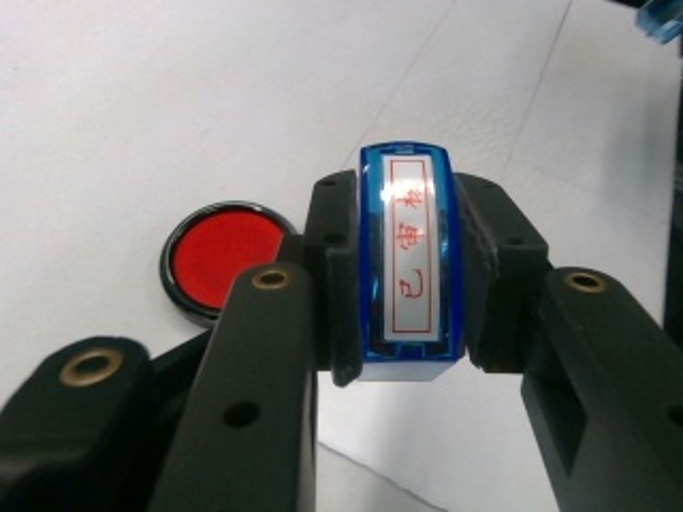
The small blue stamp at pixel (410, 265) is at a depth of 3.9 in.
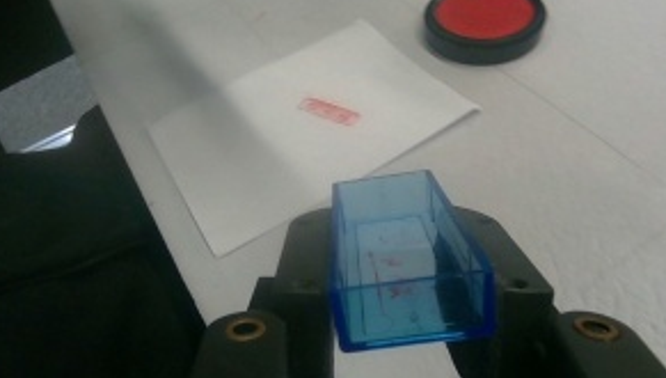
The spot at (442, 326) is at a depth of 2.9 in.
